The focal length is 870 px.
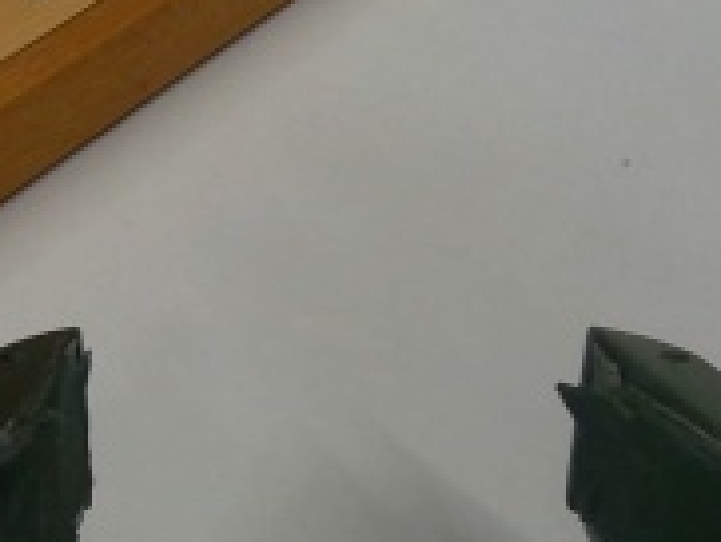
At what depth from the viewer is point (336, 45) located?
19.2cm

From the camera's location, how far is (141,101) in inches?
6.92

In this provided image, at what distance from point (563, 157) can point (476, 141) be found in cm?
1.7

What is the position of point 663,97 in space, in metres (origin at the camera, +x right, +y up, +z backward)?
(0.060, 0.034, -0.186)

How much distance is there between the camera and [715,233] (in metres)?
0.165

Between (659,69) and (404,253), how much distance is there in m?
0.073

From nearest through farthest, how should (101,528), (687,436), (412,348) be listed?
1. (687,436)
2. (101,528)
3. (412,348)

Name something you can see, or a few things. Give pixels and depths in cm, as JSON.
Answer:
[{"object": "white mat", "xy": [611, 125], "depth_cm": 18.1}]

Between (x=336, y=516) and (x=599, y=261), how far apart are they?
0.067 meters

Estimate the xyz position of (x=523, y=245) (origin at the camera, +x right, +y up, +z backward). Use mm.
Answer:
(29, 4, -162)

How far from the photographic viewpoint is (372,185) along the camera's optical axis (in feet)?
0.555

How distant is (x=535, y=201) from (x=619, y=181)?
0.017 metres

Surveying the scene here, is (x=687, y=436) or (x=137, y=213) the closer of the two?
(x=687, y=436)

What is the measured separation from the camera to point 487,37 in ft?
0.641

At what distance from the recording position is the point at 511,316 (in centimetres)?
15.3

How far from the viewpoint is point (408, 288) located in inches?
6.11

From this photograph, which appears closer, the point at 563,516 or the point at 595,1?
the point at 563,516

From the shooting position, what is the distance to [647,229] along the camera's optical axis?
16.5cm
